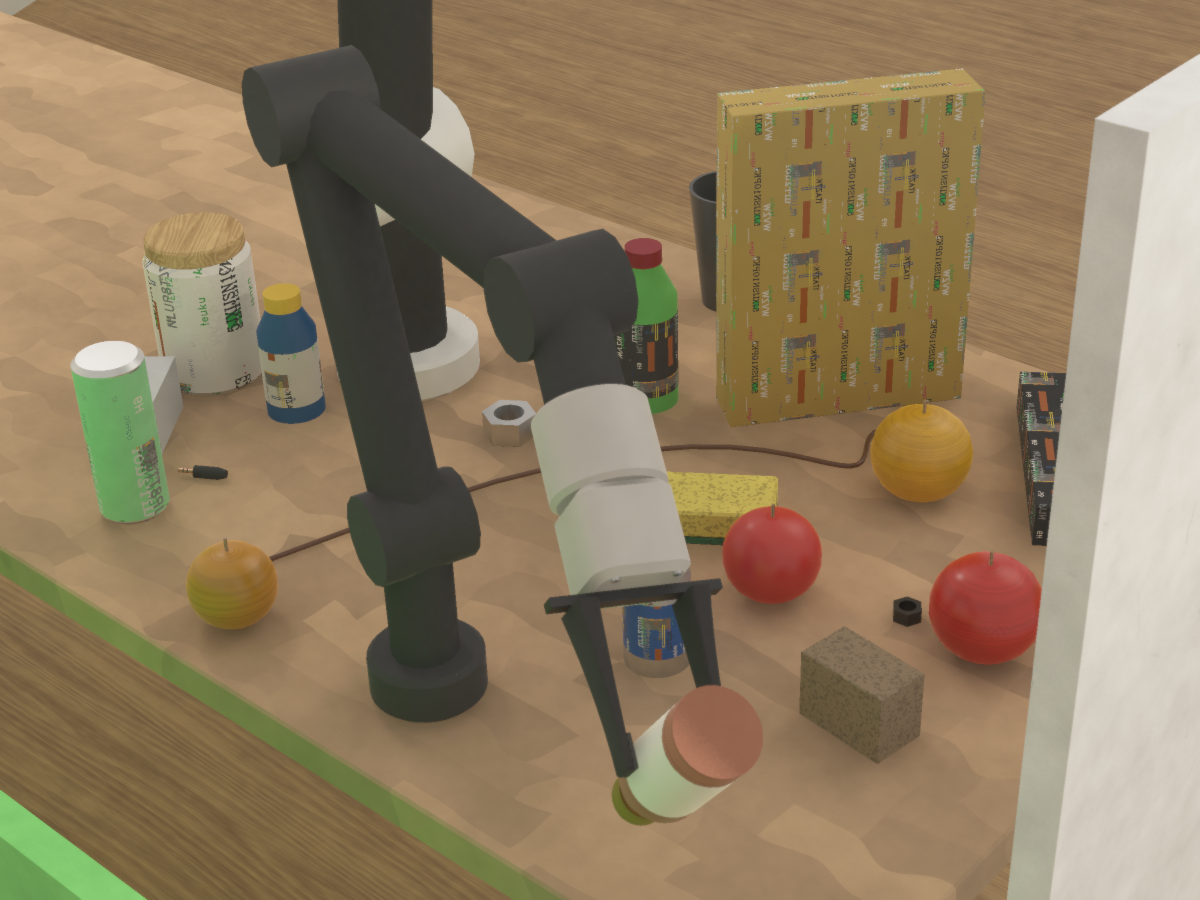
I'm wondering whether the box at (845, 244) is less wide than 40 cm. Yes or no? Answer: Yes
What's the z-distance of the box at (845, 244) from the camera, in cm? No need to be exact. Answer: 148 cm
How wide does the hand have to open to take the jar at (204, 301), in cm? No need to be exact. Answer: 9 cm
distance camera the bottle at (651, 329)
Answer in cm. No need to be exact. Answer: 153 cm
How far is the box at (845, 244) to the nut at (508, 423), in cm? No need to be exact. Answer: 30 cm
